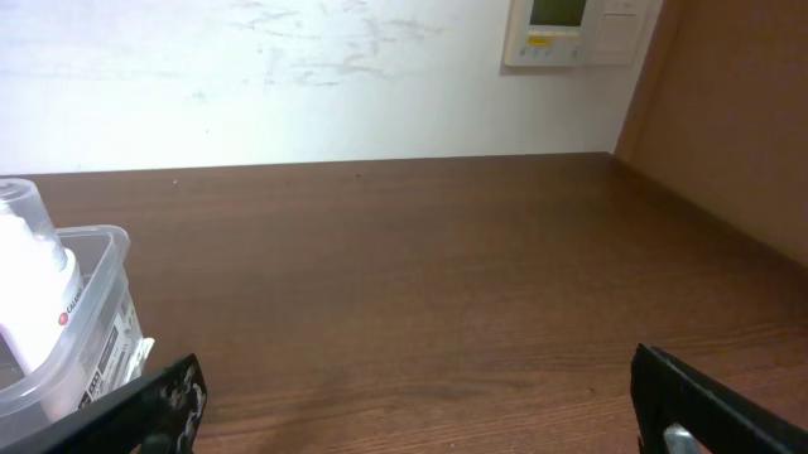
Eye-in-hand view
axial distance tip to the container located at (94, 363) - 8.8cm
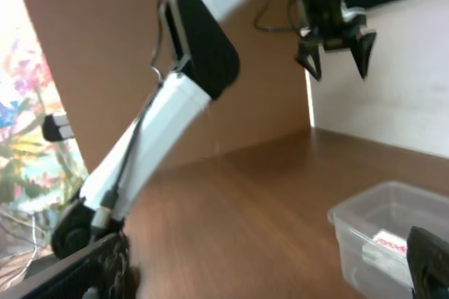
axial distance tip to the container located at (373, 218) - 24.0cm
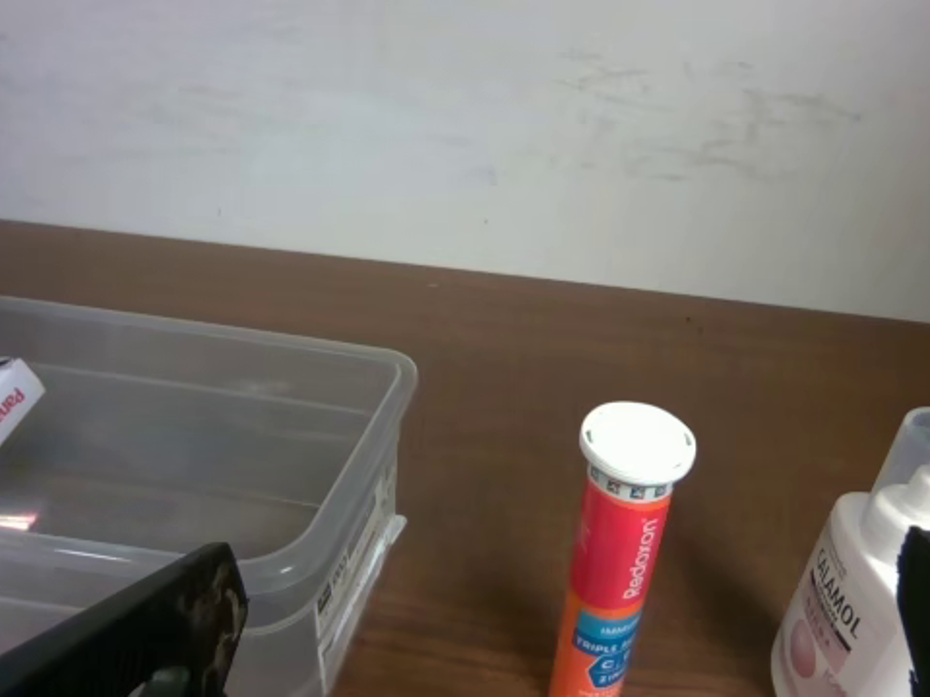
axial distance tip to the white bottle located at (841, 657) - 8.2cm
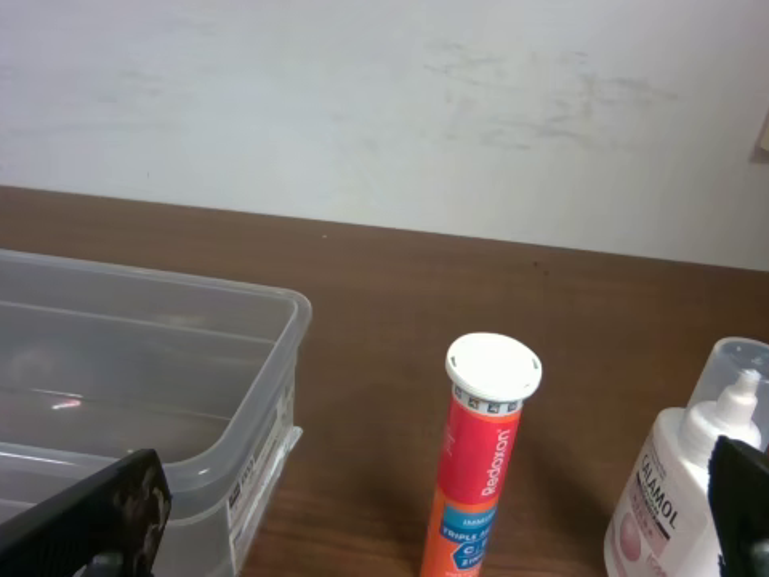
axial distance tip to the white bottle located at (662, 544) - 8.2cm
